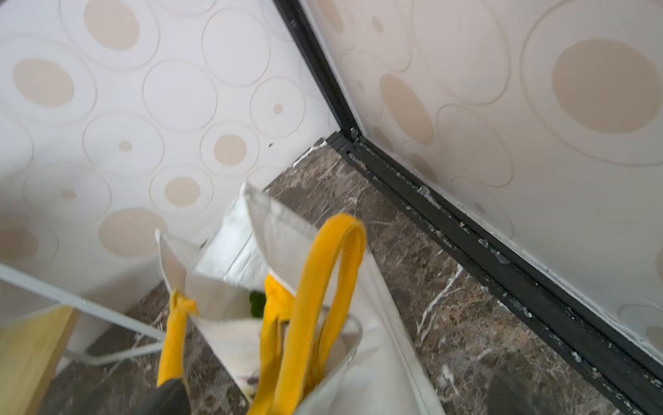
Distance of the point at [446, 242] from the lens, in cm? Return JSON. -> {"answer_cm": 40.9}
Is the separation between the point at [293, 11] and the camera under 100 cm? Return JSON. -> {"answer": true}
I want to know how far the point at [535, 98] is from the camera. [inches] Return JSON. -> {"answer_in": 8.6}
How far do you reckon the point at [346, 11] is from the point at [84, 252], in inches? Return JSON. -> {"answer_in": 21.9}
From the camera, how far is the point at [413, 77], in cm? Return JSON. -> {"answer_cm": 34.1}
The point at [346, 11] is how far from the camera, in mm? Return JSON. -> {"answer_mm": 374}
